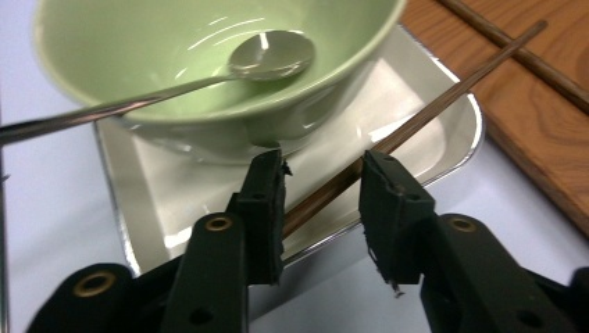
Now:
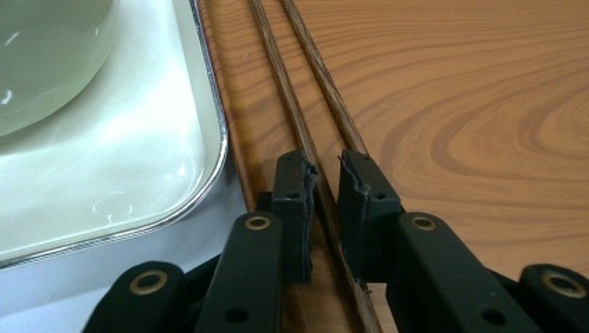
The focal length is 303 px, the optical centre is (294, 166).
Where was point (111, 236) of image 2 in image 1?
hidden
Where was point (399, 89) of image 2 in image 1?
[565, 27]
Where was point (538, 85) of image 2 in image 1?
out of view
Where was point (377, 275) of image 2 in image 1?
on the gripper
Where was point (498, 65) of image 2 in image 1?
out of view
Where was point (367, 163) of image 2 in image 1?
on the gripper
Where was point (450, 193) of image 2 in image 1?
out of view
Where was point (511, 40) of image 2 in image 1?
out of view
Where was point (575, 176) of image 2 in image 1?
out of view
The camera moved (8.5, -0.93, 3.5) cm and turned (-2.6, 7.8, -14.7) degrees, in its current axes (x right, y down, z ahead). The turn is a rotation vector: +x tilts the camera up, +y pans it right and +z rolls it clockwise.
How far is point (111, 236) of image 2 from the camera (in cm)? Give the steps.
Same point in image 1: hidden, so can't triangulate
Depth ≈ 9.8 cm
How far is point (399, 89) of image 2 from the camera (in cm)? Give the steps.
Same point in image 1: (565, 27)
Lens distortion: small
With the camera's turn undone = (565, 27) rotated by (2.6, -7.8, 14.7) degrees = (527, 89)
Shift in x = 527 - 399 = 128 px
Pixels from centre = 527 - 294 = 233 px
Depth = (focal length × move right - pixels from centre × move ahead) / shift = (303 × 8.5 - 233 × 3.5) / 128 = (2575.5 - 815.5) / 128 = 1760 / 128 = 13.8 cm
